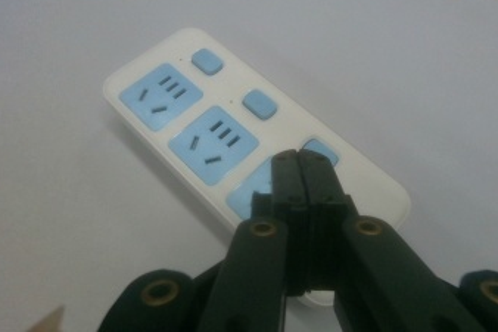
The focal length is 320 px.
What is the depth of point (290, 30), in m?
0.237
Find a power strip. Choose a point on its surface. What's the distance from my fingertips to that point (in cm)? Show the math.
Where the fingertips would meet: pixel (294, 173), depth ≈ 11.2 cm
Power strip: pixel (201, 126), depth ≈ 16.5 cm
Ahead = object depth - fingertip depth = 16.5 - 11.2 = 5.3 cm
Right of the fingertips ≈ -4.4 cm
Down from the fingertips ≈ -2.1 cm
Straight-line distance = sqrt(ahead^2 + right^2 + down^2) = sqrt(5.3^2 + (-4.4)^2 + (-2.1)^2) = 7.2 cm
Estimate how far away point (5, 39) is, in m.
0.224
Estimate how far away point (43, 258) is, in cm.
16.3
